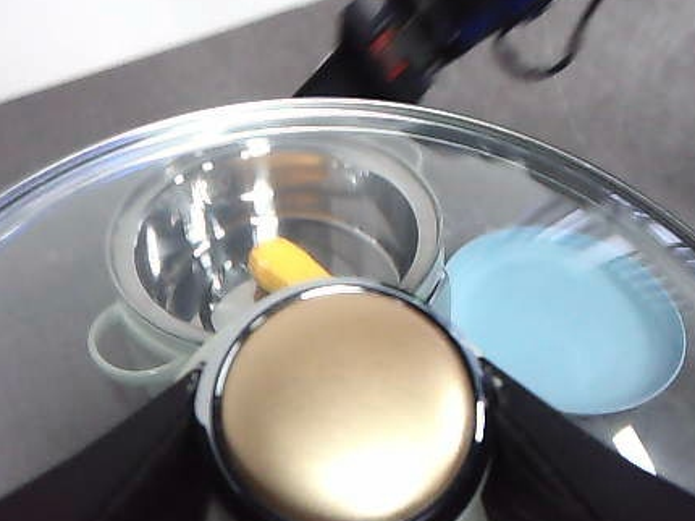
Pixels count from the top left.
Q: Range to the plate at (566, 316)? Roughly is fine.
A: 62 cm.
Q: is the camera less than 140 cm away from the spot at pixel (587, 321)
A: Yes.
Q: Which object has the greater depth, the spot at pixel (511, 405) or the spot at pixel (60, 130)?
A: The spot at pixel (60, 130).
Q: What distance is there between the plate at (566, 316) and the spot at pixel (422, 114)? Roughly is fine.
A: 46 cm.
Q: Straight-line distance, the spot at pixel (665, 164) to the spot at pixel (379, 317)? Roughly is fine.
A: 73 cm.
